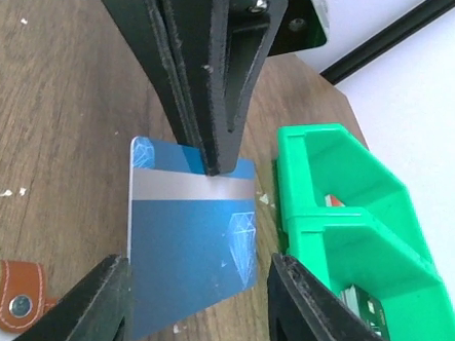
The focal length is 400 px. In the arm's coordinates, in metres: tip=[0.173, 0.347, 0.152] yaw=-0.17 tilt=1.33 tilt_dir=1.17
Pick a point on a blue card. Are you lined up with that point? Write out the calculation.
Blue card: at (190, 219)
Going straight down, the gripper lands at: (144, 306)
Offset right in the picture ≈ 0.010 m
Offset up in the picture ≈ 0.029 m
Picture right, in the arm's axes = (cos(yaw), sin(yaw)) = (cos(-0.17), sin(-0.17)) = (0.986, -0.169)
Picture up, in the arm's axes = (-sin(yaw), cos(yaw)) = (0.169, 0.986)
Move = offset right · picture right + offset up · picture up = 0.010 · (0.986, -0.169) + 0.029 · (0.169, 0.986) = (0.015, 0.027) m
New position = tip + move = (0.173, 0.347) + (0.015, 0.027) = (0.188, 0.374) m
Distance to move = √(0.015² + 0.027²) = 0.031 m
Lined up (within 0.02 m)? 0.031 ≥ 0.02, so no
